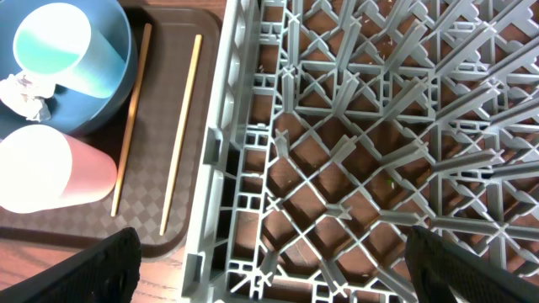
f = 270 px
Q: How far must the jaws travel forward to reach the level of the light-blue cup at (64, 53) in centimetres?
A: 23.4
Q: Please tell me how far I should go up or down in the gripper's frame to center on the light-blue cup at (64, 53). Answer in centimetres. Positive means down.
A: -4.5
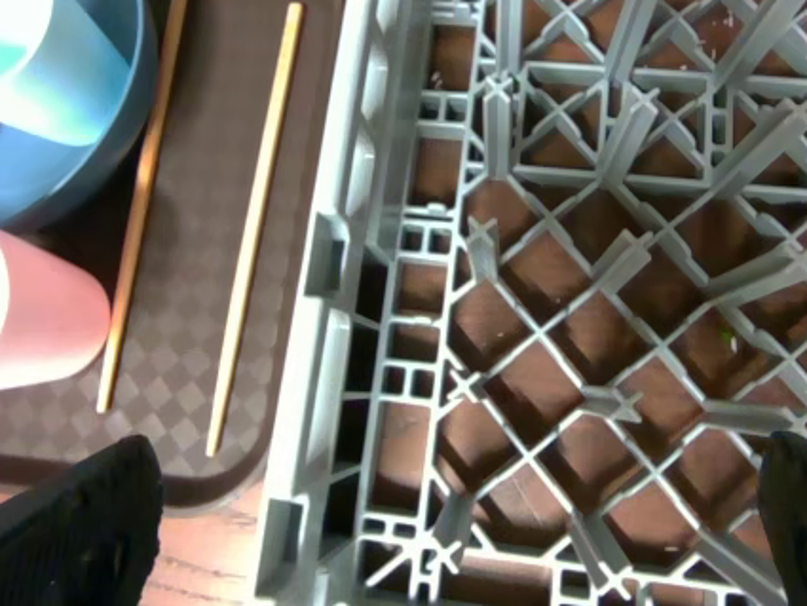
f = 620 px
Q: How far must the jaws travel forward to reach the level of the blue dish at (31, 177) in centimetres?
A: 24.6
